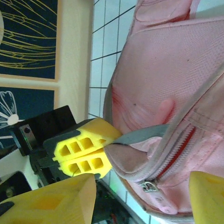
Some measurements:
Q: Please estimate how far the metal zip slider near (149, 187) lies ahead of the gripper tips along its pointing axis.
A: Approx. 2.6 cm.
